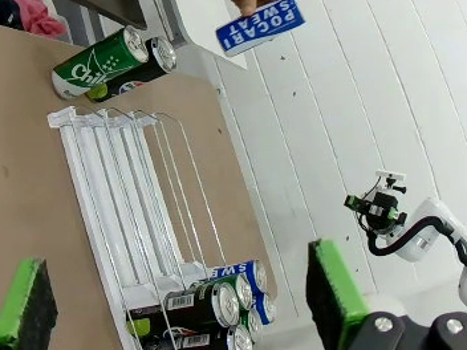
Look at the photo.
How wide is the can located at (122,51) where the fingers would close on it? I need it in centimetres. 4.7 cm
Distance between the can located at (122,51) and the rack located at (129,167) please
I need it in centimetres. 21.0 cm
When you look at this picture and think about how far things are from the camera, which would you say is nearer, the can located at (122,51) or the rack located at (129,167)? the can
